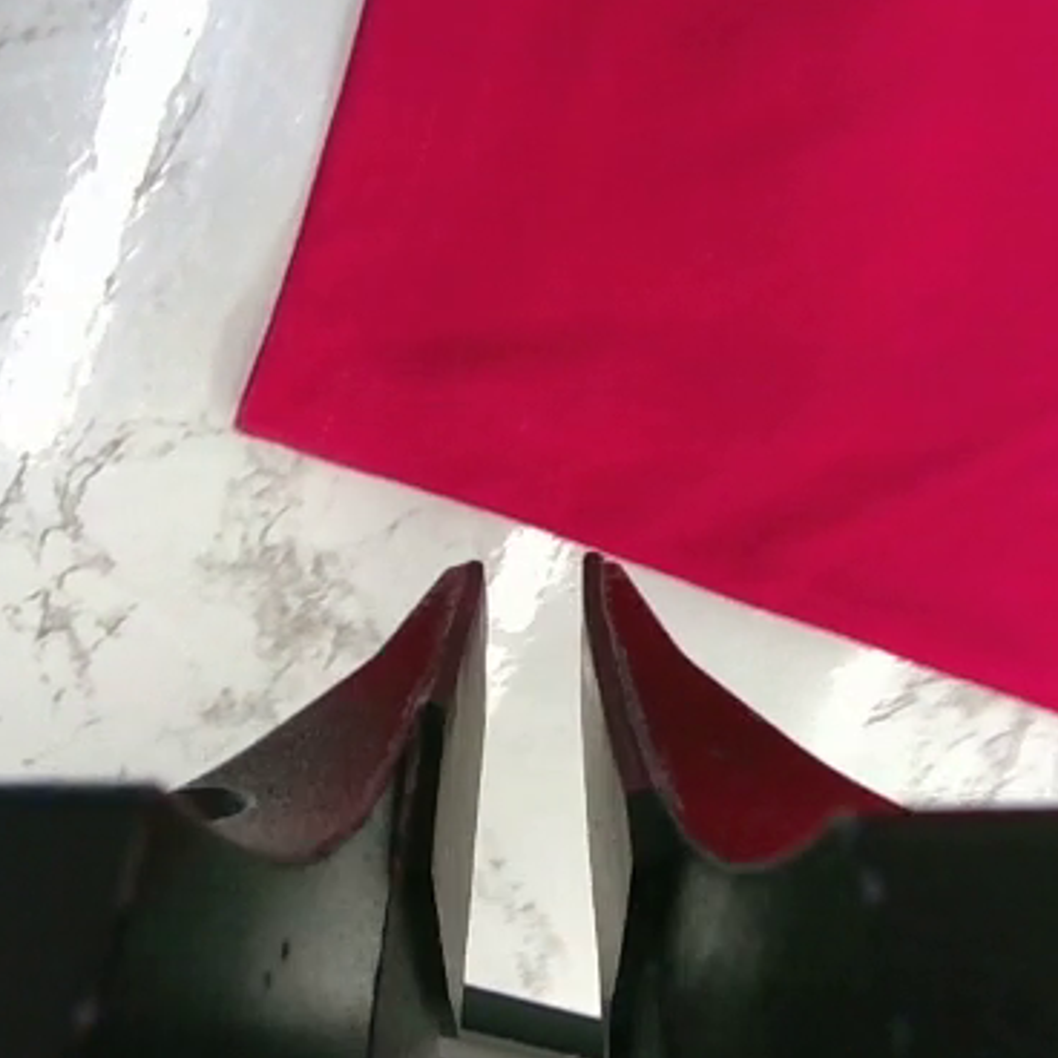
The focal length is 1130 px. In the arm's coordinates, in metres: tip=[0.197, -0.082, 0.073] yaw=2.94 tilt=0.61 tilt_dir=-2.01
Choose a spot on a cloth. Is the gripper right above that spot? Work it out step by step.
Cloth: at (878, 202)
Where the gripper would land: (471, 449)
Offset right in the picture ~ 0.077 m
Offset up in the picture ~ 0.044 m
Picture right, in the arm's axes = (cos(yaw), sin(yaw)) = (cos(2.94), sin(2.94)) = (-0.980, 0.200)
Picture up, in the arm's axes = (-sin(yaw), cos(yaw)) = (-0.200, -0.980)
Move = offset right * picture right + offset up * picture up = 0.077 * (-0.980, 0.200) + 0.044 * (-0.200, -0.980) = (-0.084, -0.028) m
New position = tip + move = (0.197, -0.082) + (-0.084, -0.028) = (0.113, -0.110) m
Distance to move = sqrt((-0.084)**2 + (-0.028)**2) = 0.089 m
Lined up (within 0.02 m)? 0.089 >= 0.02, so no
